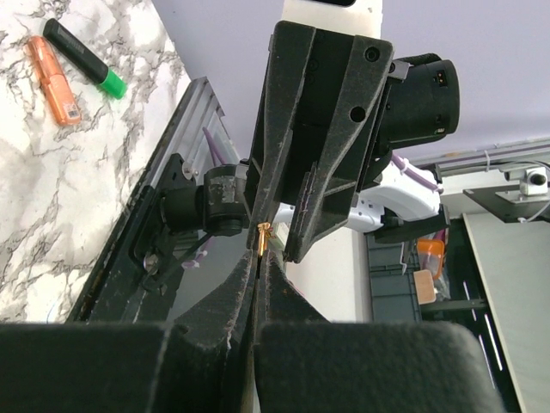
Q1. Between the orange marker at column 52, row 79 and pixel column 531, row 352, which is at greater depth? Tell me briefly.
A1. It's pixel column 531, row 352.

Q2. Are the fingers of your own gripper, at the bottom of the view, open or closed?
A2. Closed, or nearly closed.

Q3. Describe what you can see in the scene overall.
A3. A marble-patterned surface on the left holds an orange marker and a black-and-green one. In the middle, another robot's black gripper is close to the tips of your dark fingers, with a small gold-coloured item between them. Behind them are a pale wall, parts of a white robot arm and some shelving or storage on the right.

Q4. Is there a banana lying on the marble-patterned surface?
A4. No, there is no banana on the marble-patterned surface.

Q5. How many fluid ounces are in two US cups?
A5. Two US cups contain 16 US fluid ounces.

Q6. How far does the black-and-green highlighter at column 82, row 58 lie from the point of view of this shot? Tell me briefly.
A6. Roughly 40.8 centimeters from the viewpoint.

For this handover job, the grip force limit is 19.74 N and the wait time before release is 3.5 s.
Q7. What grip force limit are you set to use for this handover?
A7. The grip force limit is 19.74 N.

